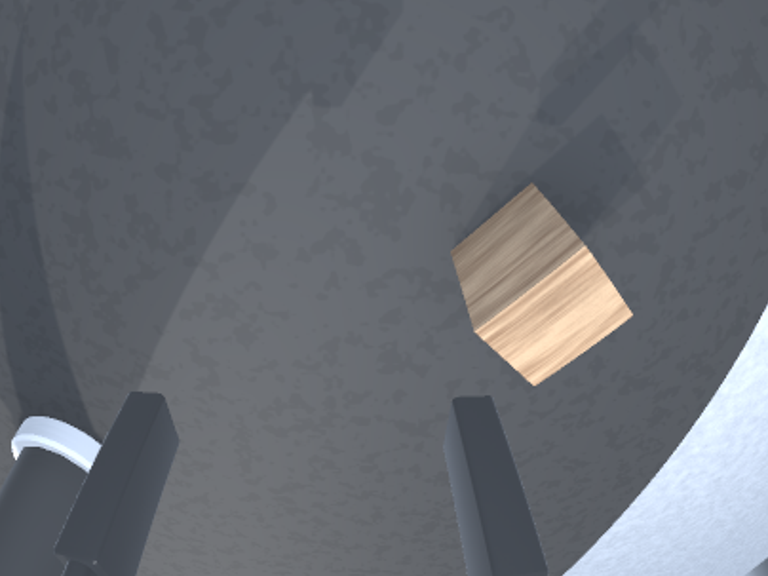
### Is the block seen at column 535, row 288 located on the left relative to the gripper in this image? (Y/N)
N

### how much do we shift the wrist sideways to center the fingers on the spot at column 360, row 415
1.4 cm right

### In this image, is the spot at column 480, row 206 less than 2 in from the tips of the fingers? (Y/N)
N

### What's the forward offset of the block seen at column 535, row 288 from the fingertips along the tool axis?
approx. 4.1 cm

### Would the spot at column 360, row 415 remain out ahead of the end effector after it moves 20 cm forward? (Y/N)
N

